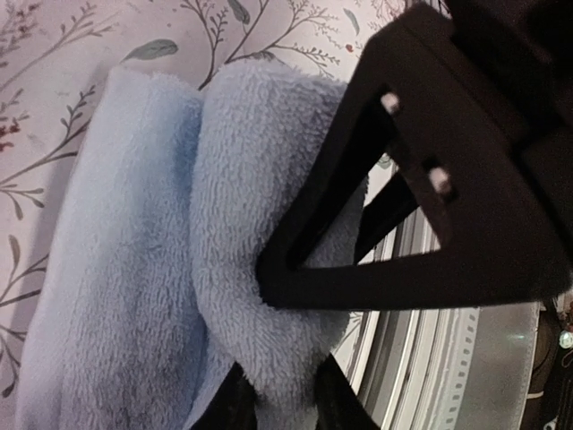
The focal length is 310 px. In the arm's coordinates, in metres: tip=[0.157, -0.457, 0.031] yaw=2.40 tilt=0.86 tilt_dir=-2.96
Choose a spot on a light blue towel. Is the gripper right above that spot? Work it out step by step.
Light blue towel: at (122, 356)
Going straight down, the gripper lands at: (245, 348)
Offset right in the picture ≈ -0.051 m
Offset up in the picture ≈ 0.005 m (measured parallel to the ground, though from here the point appears below the landing spot)
Picture right, in the arm's axes = (cos(yaw), sin(yaw)) = (cos(2.40), sin(2.40)) = (-0.737, 0.675)
Picture up, in the arm's axes = (-sin(yaw), cos(yaw)) = (-0.675, -0.737)
Move = offset right × picture right + offset up × picture up = -0.051 × (-0.737, 0.675) + 0.005 × (-0.675, -0.737) = (0.034, -0.038) m
New position = tip + move = (0.157, -0.457) + (0.034, -0.038) = (0.191, -0.495) m
Distance to move = √(0.034² + (-0.038)²) = 0.051 m
Lined up (within 0.02 m)? 0.051 ≥ 0.02, so no
